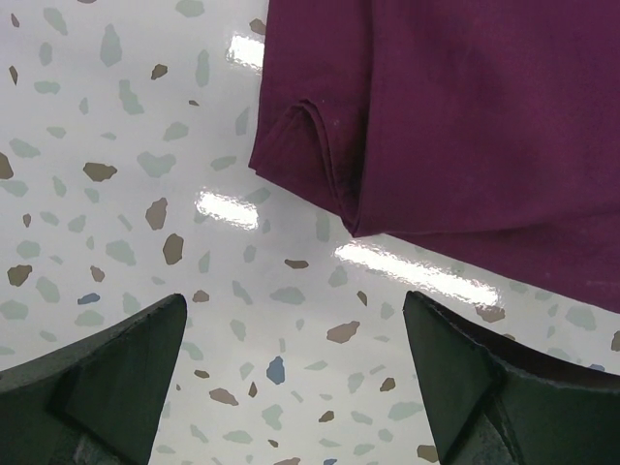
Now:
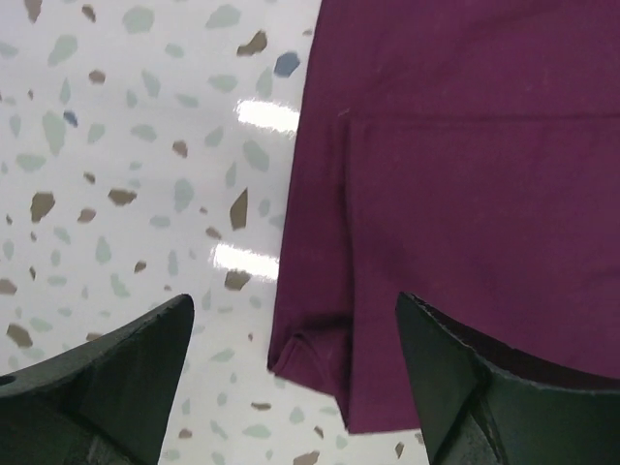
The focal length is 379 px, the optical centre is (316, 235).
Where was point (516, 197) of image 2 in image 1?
out of view
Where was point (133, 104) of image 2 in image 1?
out of view
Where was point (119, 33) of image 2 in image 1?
out of view
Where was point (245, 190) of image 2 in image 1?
out of view
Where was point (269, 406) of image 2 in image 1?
[305, 265]
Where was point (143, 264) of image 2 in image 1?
[163, 70]
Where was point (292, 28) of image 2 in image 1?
out of view
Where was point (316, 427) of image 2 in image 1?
[359, 292]
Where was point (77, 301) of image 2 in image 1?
[74, 119]
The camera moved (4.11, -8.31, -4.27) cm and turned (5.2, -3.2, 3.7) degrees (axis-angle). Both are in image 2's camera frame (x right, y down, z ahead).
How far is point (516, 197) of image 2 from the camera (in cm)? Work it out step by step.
Match in image 1: out of view, so can't triangulate
Estimated depth ~ 21.8 cm
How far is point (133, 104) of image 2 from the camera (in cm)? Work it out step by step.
Match in image 1: out of view, so can't triangulate
Estimated depth ~ 22.8 cm
